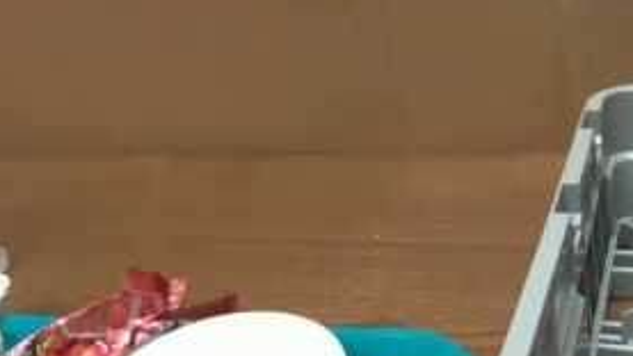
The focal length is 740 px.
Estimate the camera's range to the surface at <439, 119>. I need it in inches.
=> roughly 25.6 inches
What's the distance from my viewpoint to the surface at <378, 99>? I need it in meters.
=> roughly 0.669 meters
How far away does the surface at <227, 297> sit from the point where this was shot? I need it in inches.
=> roughly 18.9 inches
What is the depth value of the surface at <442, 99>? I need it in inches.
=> roughly 25.3 inches
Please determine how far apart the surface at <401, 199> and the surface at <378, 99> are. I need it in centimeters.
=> roughly 11.7 centimeters
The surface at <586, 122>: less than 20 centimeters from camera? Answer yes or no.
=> no
